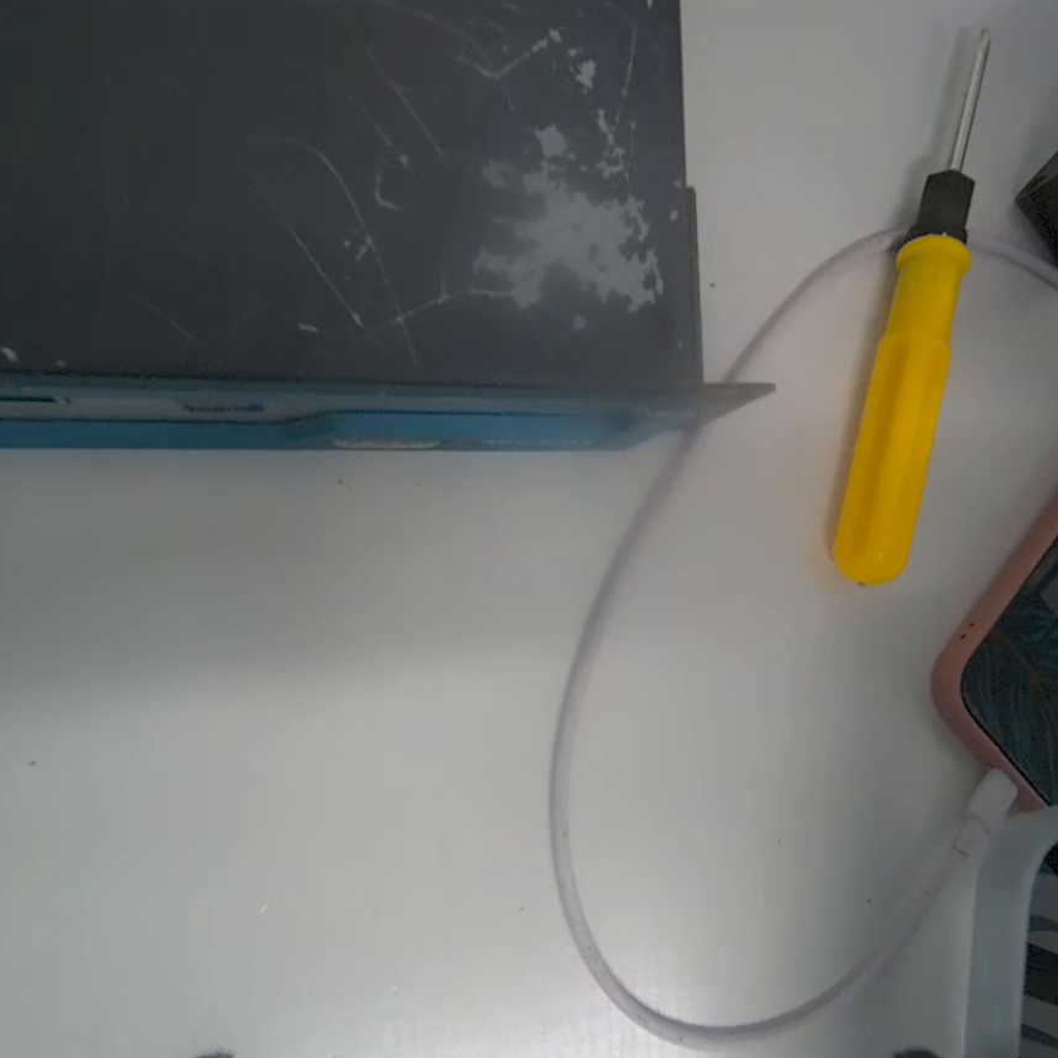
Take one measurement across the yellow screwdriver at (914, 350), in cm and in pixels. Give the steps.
Real span: about 16.2 cm
Endpoints: (863, 583), (986, 32)
Span in the image = sqrt((986 - 863)^2 + (583 - 32)^2) = 565 px
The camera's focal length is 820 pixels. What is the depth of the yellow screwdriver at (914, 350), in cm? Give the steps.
Depth = focal length * real span / span in the image = 820 * 16.2 / 565 = 23.5 cm
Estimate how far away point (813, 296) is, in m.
0.236
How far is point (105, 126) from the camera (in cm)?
14.2
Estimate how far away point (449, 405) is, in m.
0.165
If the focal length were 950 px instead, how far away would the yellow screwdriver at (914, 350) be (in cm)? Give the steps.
Depth = focal length * real span / span in the image = 950 * 16.2 / 565 = 27.2 cm
